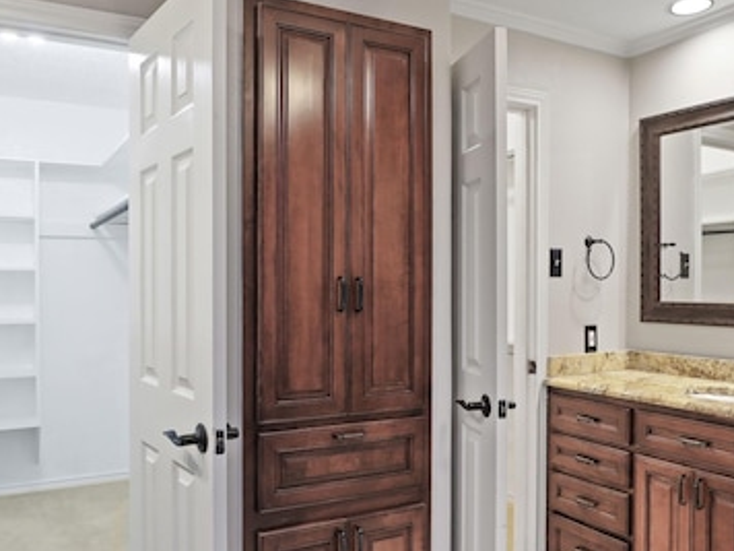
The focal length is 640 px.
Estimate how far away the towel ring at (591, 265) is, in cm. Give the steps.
Endpoints: (599, 238), (599, 281)
True size ~ 21.5 cm
Size in the image = 281 - 238 = 43 px
Distance from the camera = focal length * true size / size in the image = 640 * 21.5 / 43 = 320.0 cm
